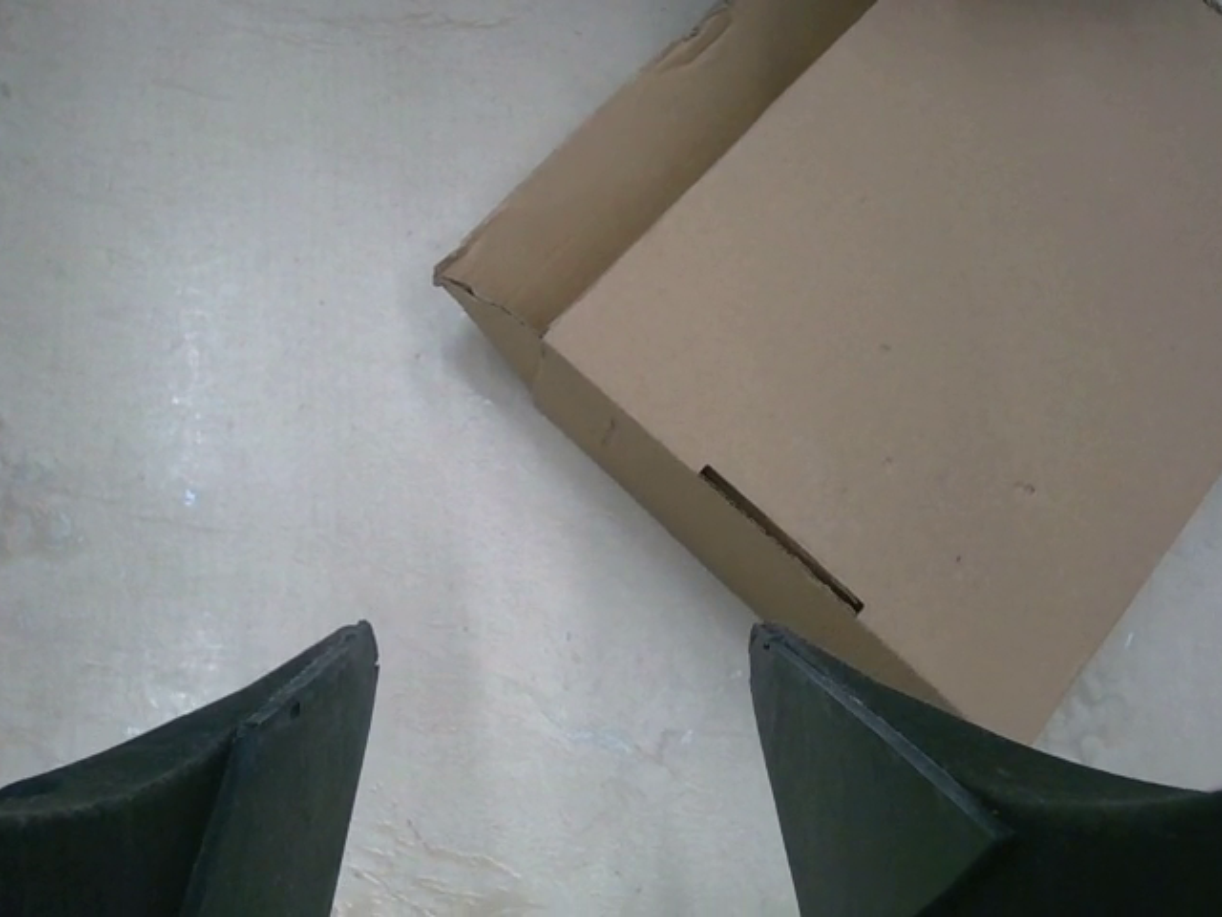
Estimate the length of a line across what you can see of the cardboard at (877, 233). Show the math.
Physical size ≈ 23.0 cm
Opposite edges: (648, 69), (1217, 476)
Apparent size = sqrt((1217 - 648)^2 + (476 - 69)^2) = 700 px
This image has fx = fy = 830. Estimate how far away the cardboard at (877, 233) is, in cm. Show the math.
Depth = focal length * physical size / apparent size = 830 * 23.0 / 700 = 27.3 cm
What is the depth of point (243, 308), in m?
0.302
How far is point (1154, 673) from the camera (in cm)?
30.0
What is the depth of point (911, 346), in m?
0.251
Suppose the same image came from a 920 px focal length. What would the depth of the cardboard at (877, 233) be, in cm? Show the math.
Depth = focal length * physical size / apparent size = 920 * 23.0 / 700 = 30.2 cm
